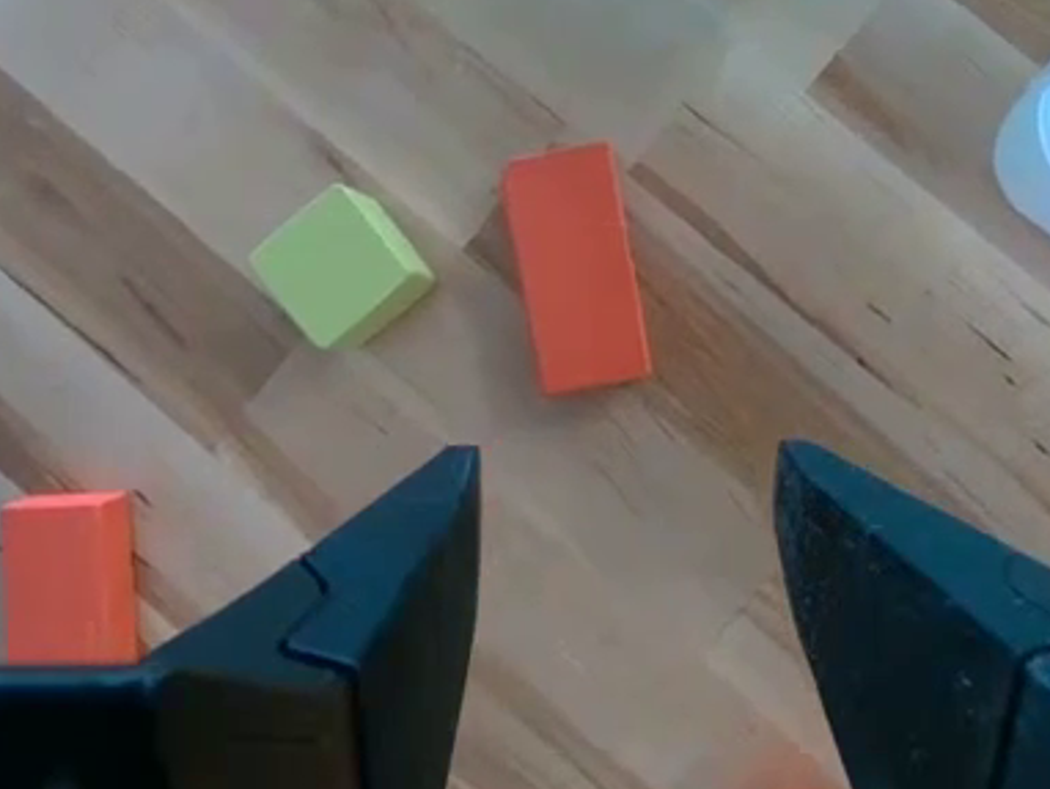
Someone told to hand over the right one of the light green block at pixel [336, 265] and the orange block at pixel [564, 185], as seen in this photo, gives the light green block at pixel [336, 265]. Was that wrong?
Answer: yes
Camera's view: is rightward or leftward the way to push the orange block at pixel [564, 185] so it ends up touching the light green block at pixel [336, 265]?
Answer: leftward
